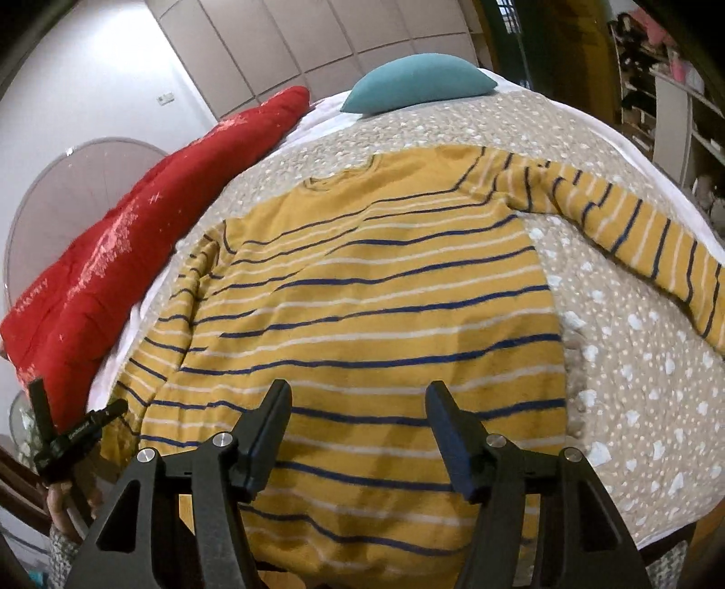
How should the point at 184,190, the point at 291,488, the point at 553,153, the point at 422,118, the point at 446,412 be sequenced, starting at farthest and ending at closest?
the point at 422,118, the point at 184,190, the point at 553,153, the point at 291,488, the point at 446,412

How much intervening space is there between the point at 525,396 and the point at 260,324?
166 millimetres

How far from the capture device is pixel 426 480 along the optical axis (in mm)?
101

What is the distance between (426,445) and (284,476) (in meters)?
0.071

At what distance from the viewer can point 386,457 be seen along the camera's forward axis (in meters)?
0.113

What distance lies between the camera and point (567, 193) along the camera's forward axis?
0.146 m

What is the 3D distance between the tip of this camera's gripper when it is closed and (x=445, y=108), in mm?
435

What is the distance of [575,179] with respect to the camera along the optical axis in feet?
0.488

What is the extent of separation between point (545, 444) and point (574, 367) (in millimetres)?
45

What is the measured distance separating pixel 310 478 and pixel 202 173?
13.37 inches

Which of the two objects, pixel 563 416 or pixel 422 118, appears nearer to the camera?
pixel 563 416

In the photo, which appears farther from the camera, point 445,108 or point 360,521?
point 445,108

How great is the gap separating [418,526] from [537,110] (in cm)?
50.1

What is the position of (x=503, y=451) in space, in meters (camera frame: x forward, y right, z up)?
(0.067, 0.043, -0.041)

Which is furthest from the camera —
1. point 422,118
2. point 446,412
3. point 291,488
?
point 422,118

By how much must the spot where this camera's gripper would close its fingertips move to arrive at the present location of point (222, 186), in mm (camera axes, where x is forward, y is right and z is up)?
(182, -182, 204)

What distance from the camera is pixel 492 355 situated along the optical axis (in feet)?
0.397

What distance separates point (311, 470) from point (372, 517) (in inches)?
1.46

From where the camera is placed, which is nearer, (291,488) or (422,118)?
(291,488)

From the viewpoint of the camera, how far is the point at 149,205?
22.1cm

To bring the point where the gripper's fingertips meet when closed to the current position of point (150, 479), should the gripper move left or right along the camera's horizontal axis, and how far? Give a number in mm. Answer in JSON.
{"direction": "left", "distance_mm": 59}

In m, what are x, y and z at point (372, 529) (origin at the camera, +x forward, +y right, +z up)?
(0.095, 0.006, -0.096)

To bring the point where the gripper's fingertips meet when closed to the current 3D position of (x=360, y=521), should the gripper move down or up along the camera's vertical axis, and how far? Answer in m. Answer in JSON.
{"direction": "down", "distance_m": 0.056}

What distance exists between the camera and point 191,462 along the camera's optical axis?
0.066 meters

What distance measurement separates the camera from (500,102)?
1.007ft

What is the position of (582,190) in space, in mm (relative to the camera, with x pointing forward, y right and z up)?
(138, 163, 88)

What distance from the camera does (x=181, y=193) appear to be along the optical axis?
0.815 ft
